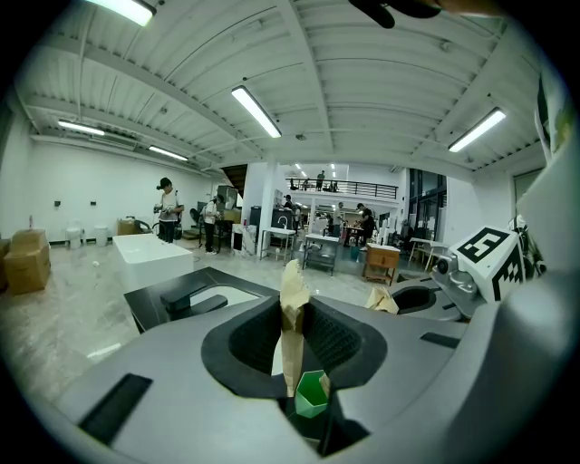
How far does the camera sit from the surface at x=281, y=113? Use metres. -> 2.134 m
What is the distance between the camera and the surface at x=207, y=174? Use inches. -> 196.2 in
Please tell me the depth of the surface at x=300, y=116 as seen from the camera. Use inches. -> 85.6 in
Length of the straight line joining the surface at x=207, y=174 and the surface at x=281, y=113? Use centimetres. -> 433.2 cm
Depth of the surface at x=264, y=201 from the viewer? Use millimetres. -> 3702 mm
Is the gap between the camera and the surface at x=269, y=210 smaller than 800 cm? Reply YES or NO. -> YES
